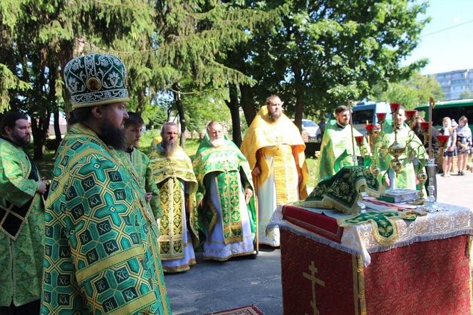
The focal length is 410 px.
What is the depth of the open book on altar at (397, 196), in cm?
338.5
